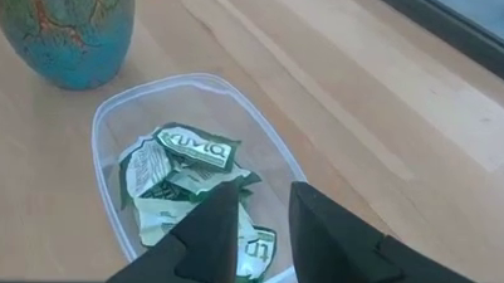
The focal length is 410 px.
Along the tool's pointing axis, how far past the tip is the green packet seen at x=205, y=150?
roughly 14.2 centimetres
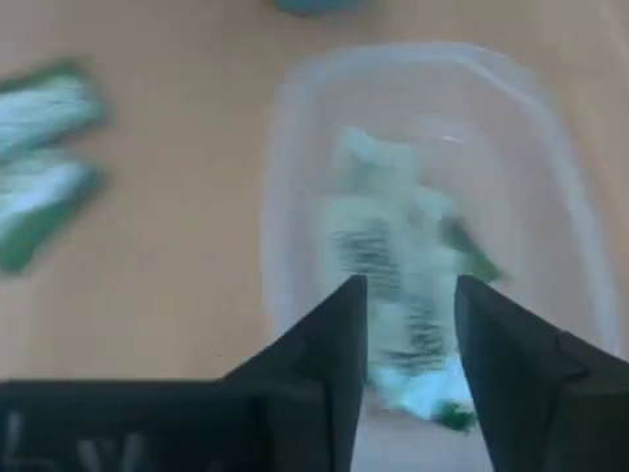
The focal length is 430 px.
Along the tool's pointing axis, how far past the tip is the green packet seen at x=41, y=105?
roughly 9.3 centimetres
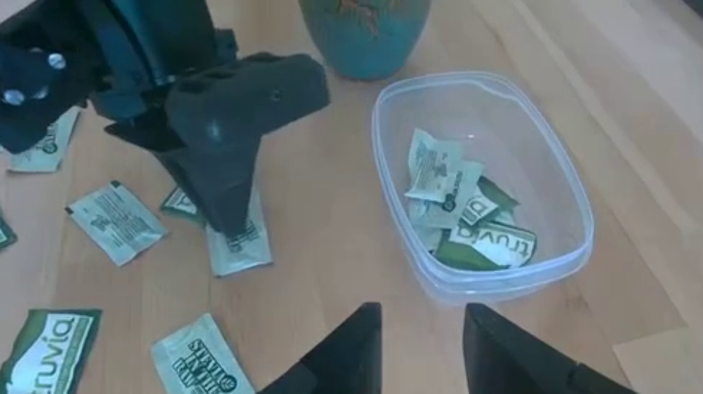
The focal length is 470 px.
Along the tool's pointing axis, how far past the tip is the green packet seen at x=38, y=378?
roughly 9.3 centimetres
